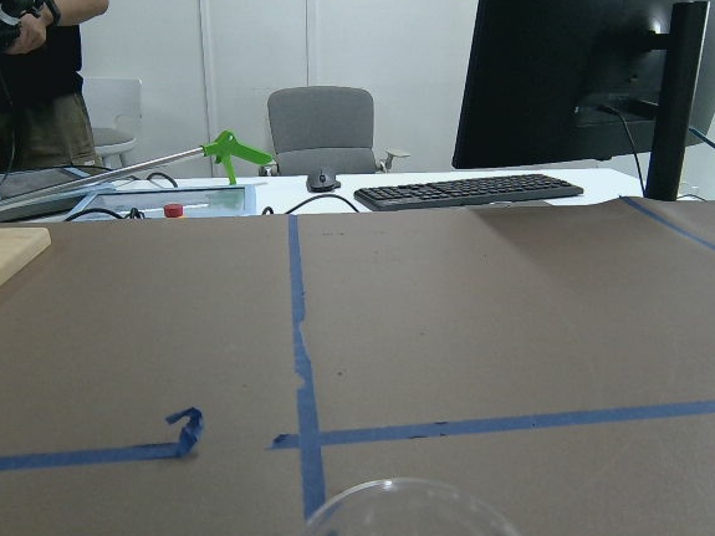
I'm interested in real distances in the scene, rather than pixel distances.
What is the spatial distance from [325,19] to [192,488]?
2387 millimetres

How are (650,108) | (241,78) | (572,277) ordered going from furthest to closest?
1. (241,78)
2. (650,108)
3. (572,277)

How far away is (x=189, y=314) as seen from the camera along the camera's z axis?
0.413 metres

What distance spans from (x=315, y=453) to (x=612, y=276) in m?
0.327

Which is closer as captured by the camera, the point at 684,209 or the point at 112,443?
the point at 112,443

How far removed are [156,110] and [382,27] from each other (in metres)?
1.005

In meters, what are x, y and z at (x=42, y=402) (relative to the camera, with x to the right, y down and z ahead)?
(-0.170, 0.073, 0.310)

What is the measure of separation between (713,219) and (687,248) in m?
0.125

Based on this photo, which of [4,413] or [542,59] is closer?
[4,413]

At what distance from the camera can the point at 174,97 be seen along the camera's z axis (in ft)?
7.776

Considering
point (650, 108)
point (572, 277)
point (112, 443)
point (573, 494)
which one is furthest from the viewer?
point (650, 108)

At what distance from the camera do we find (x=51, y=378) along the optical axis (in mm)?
331

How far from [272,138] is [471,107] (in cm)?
171.7

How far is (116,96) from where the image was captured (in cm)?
220.8

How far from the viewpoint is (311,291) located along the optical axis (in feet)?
1.480

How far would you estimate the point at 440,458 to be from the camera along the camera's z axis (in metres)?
0.272

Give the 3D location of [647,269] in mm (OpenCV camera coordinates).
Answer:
(252, 1, 502)

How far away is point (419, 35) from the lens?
2443mm

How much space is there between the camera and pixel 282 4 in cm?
231.1

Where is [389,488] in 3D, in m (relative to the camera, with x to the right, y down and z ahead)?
(0.014, 0.096, 0.252)

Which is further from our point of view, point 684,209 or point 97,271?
point 684,209

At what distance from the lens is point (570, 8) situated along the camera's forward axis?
691mm

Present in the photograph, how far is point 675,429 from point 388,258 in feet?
0.925
